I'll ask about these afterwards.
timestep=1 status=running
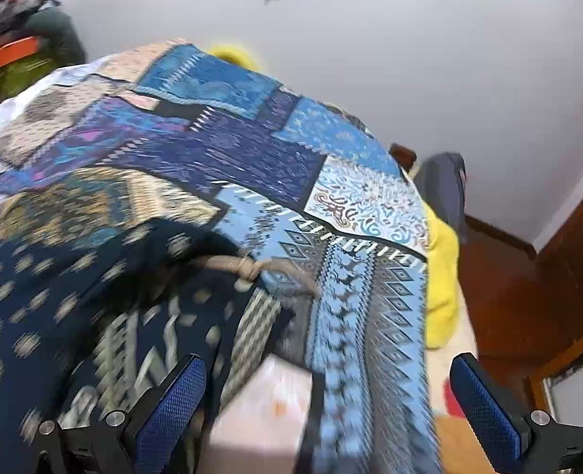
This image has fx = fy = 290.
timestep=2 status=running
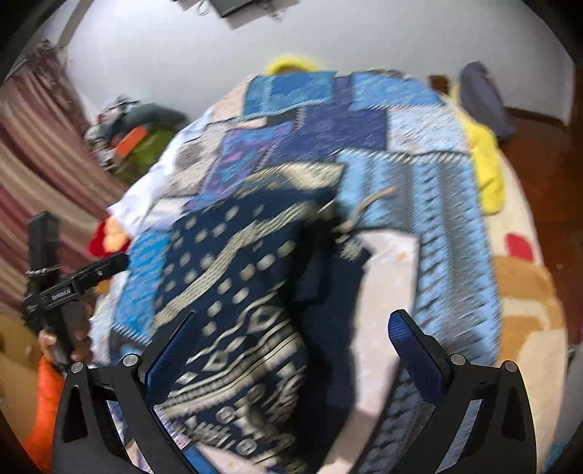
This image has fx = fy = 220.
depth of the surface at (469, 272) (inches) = 5.9
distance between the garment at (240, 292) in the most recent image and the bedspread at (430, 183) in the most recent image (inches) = 9.6
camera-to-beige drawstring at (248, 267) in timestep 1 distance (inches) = 5.5
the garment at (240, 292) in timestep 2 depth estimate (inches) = 6.5
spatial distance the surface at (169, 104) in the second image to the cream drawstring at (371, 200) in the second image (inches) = 69.8
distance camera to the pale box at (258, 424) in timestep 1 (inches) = 4.4
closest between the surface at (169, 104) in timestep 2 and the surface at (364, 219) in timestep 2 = surface at (364, 219) in timestep 2
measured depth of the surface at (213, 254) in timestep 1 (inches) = 5.6
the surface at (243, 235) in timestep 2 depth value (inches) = 7.1
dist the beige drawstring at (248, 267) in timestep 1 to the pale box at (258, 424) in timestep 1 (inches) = 3.0
